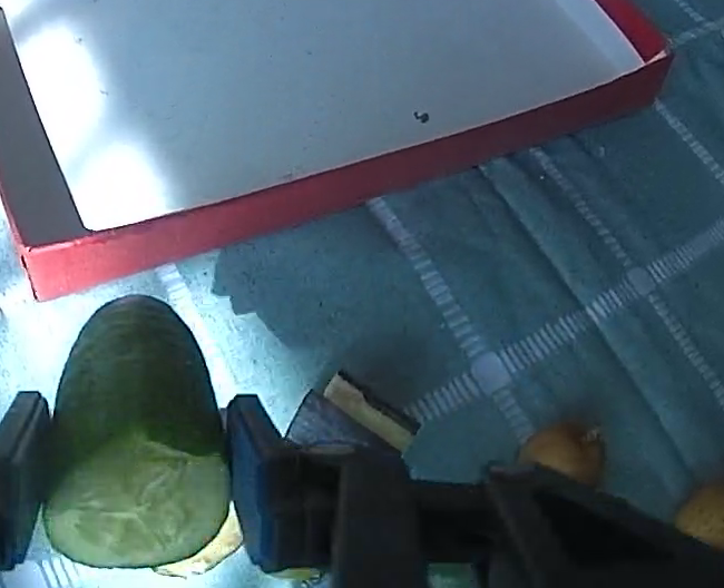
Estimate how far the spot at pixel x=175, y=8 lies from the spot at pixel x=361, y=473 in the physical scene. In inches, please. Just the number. 13
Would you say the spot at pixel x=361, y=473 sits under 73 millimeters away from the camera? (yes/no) No.
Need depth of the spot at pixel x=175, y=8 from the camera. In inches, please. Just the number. 15
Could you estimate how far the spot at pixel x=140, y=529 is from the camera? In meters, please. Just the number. 0.13
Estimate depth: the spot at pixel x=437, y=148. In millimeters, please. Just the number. 328
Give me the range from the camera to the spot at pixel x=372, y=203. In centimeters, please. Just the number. 34
